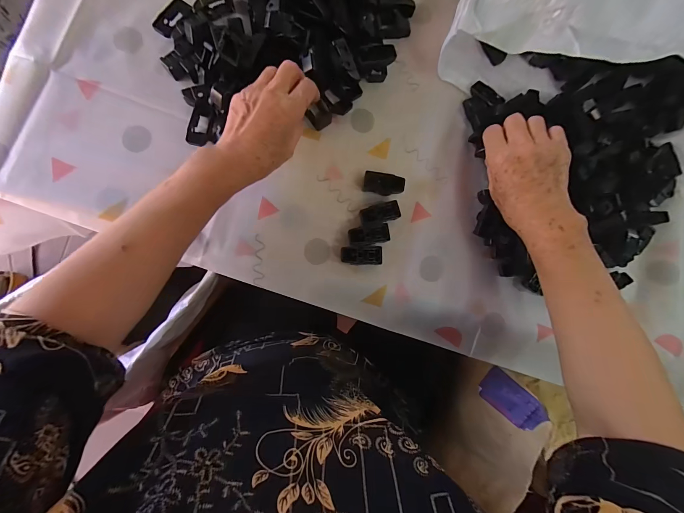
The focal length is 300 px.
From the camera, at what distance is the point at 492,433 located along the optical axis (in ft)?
1.259

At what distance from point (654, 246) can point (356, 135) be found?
1.385ft

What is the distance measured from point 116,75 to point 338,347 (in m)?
0.434

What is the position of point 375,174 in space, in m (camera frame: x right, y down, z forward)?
(0.041, -0.100, 0.365)

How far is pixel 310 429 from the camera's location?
27.2 centimetres

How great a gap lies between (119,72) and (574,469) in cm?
61.7

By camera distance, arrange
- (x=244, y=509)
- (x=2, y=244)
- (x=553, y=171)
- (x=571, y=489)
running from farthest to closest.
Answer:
(x=2, y=244)
(x=553, y=171)
(x=571, y=489)
(x=244, y=509)

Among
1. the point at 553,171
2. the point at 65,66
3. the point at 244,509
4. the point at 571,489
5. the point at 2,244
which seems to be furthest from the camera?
the point at 2,244

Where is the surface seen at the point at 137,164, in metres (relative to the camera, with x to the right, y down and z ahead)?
(-0.240, -0.108, 0.348)

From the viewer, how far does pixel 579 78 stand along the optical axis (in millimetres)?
414

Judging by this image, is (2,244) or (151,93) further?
(2,244)

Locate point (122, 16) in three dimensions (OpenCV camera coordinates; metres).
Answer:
(-0.262, -0.286, 0.355)

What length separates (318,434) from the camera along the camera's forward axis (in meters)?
0.269

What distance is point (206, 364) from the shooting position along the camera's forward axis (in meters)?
0.398

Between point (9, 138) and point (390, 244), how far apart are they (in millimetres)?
450

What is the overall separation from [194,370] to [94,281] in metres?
0.214

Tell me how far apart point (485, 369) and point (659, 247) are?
27.9 centimetres

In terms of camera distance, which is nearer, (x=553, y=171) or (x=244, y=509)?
(x=244, y=509)

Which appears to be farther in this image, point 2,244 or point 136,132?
point 2,244

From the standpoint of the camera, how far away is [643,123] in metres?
0.404

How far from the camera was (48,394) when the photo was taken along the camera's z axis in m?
0.192

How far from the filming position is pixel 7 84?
333 mm

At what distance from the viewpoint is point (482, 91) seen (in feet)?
1.274
